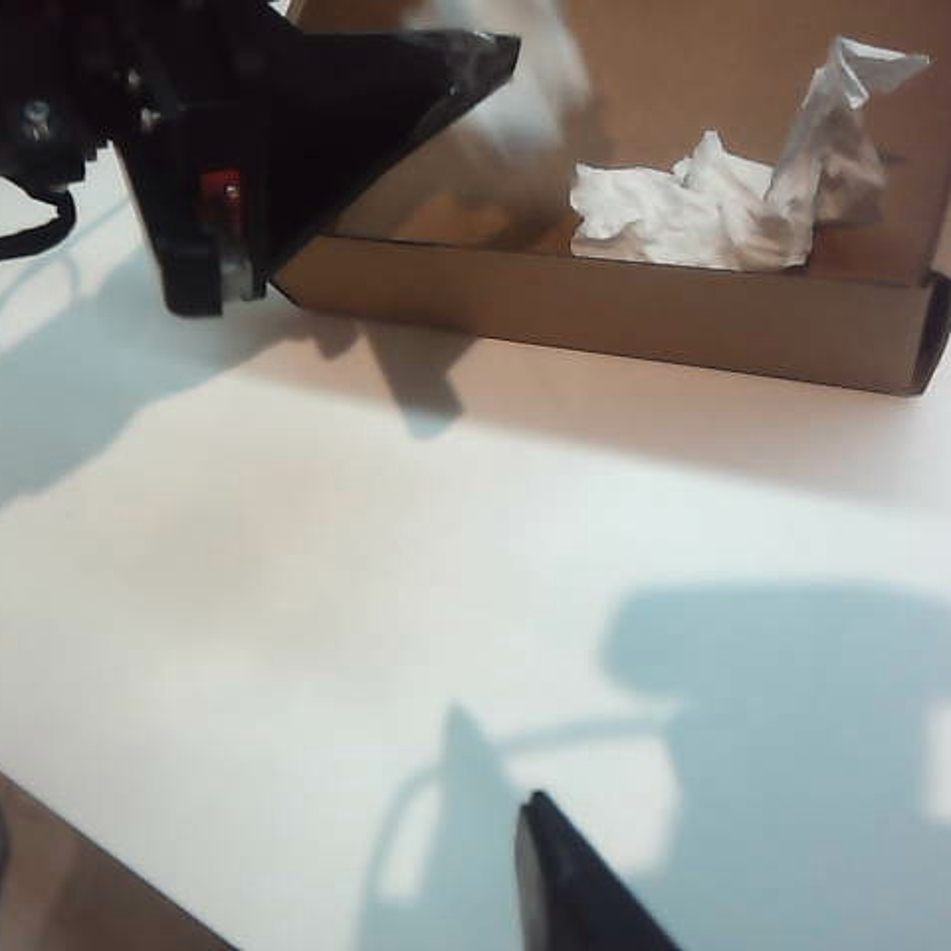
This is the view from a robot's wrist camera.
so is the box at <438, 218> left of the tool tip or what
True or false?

False.

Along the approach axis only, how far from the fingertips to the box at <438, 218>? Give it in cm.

Approx. 26.0 cm.

